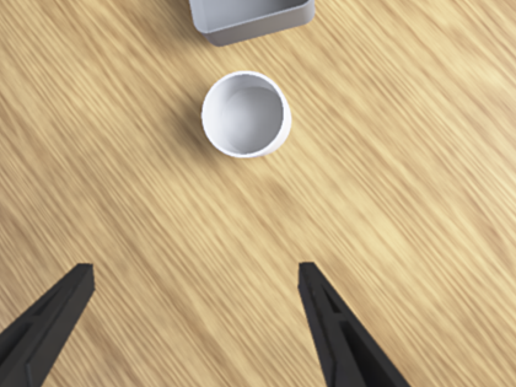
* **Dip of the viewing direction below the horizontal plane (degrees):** 80
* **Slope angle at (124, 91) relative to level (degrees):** 0
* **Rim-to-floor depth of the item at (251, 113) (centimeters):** 6
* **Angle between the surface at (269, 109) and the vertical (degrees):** 90
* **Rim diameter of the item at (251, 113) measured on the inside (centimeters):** 7
